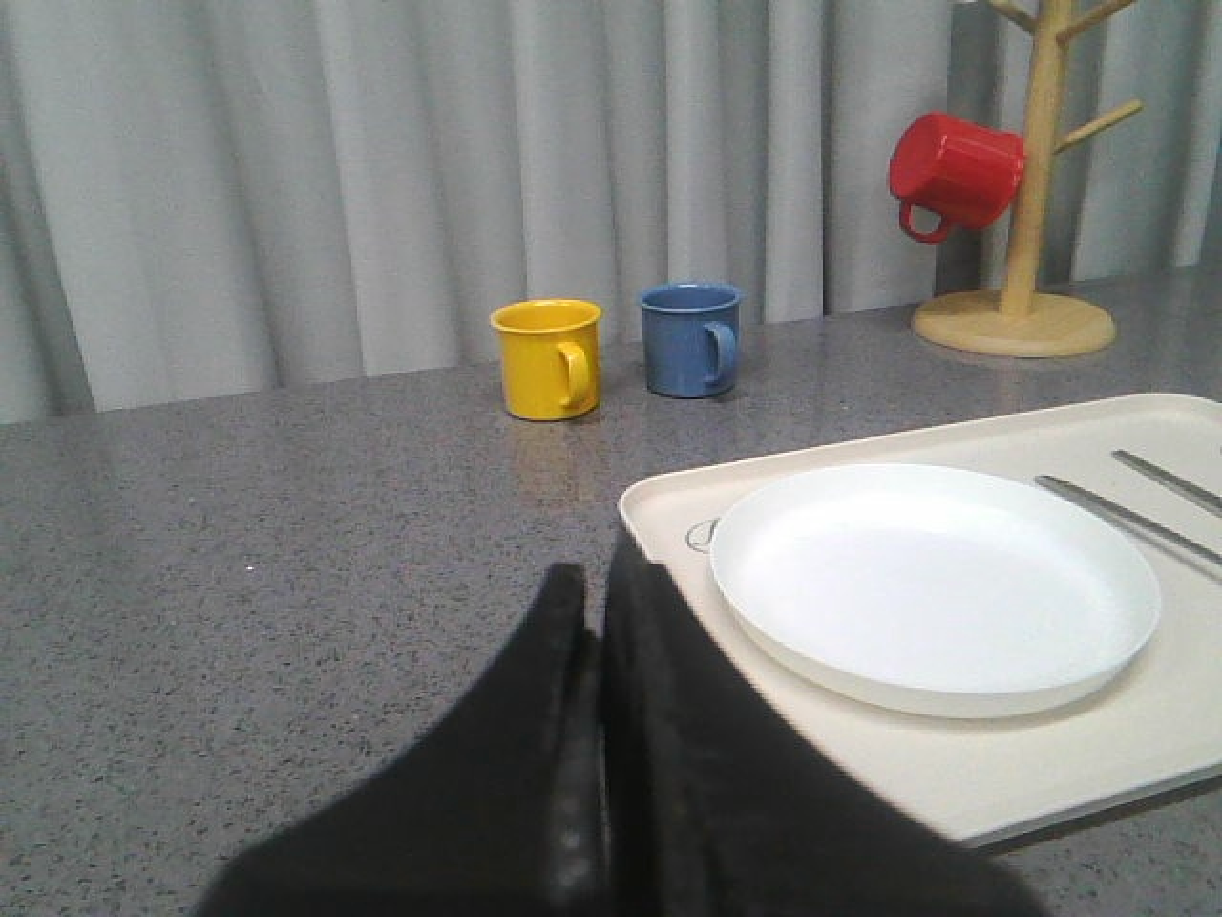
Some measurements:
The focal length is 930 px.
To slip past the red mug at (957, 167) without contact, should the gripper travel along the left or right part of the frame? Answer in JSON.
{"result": "left"}
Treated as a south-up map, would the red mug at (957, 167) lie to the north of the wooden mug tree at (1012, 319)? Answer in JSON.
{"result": "no"}
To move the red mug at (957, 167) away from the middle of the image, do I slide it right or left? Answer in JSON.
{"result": "right"}
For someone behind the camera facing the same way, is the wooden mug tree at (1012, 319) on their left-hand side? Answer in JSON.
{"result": "no"}
